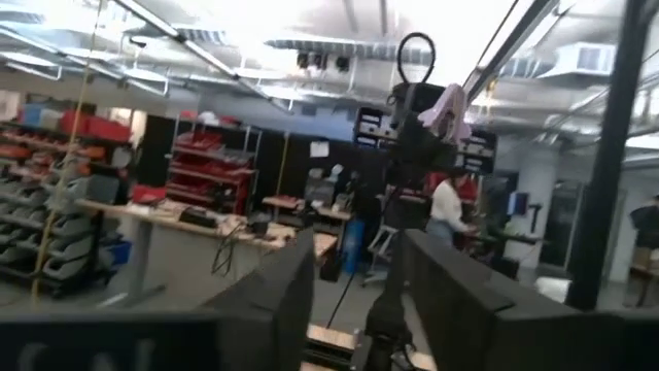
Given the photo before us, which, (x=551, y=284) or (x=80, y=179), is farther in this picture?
(x=551, y=284)

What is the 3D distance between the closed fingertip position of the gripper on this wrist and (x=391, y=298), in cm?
68.0

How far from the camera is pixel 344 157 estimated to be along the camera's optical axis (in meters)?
5.205

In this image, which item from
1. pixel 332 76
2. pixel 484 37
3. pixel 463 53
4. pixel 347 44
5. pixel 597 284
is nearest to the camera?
pixel 597 284

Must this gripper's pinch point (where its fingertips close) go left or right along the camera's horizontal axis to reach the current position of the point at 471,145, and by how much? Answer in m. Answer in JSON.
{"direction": "right", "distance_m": 0.172}

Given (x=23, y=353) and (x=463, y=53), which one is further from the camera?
(x=463, y=53)

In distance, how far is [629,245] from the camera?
14.094 ft

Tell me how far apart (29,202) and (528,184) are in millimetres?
5355

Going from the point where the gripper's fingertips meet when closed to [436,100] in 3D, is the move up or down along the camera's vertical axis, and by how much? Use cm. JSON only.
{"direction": "up", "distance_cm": 13.5}

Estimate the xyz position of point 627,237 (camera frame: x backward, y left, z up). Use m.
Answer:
(-4.324, -3.870, -0.639)

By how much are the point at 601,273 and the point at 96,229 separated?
10.590ft

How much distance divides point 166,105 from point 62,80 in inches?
62.20

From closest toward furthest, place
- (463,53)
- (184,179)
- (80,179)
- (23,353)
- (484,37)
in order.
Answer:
(23,353)
(80,179)
(484,37)
(463,53)
(184,179)

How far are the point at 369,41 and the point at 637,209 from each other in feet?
13.249

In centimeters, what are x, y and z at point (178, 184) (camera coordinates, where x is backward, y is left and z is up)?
(-523.3, 241.9, 6.0)

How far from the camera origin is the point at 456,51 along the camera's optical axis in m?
3.497

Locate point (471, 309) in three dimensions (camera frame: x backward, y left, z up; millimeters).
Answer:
(-66, -28, -24)

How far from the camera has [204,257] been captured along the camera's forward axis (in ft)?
13.075

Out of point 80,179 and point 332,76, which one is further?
point 332,76

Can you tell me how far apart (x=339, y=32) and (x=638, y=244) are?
4.626m

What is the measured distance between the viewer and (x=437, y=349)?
0.270 ft

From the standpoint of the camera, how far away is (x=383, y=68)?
456.0 centimetres

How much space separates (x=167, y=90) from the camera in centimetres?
542.0

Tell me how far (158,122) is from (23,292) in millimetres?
3450

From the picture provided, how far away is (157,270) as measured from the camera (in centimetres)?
333.4

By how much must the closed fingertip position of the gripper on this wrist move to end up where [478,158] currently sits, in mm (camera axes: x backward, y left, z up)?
(-325, -181, 59)

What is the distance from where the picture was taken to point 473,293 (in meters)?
0.066
